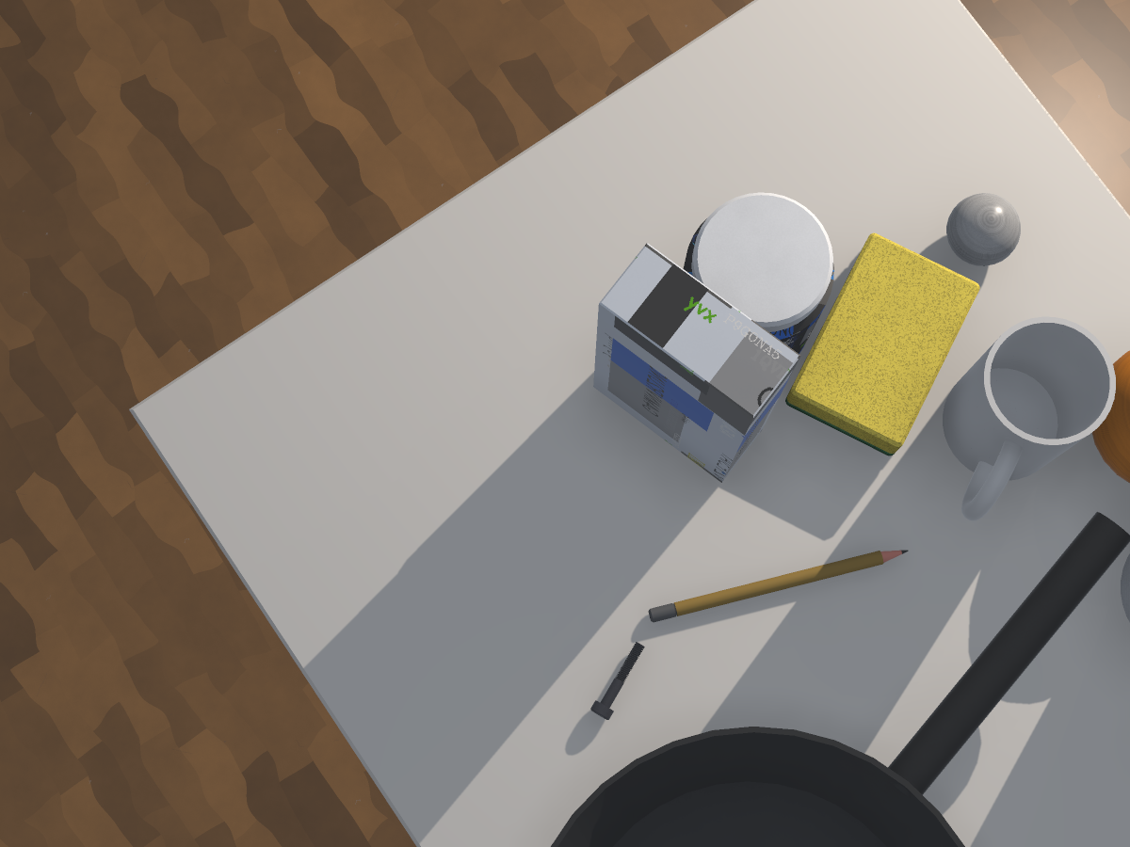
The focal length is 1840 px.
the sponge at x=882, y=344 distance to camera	99 centimeters.
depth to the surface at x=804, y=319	92 centimeters.
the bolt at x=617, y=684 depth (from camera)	97 centimeters.
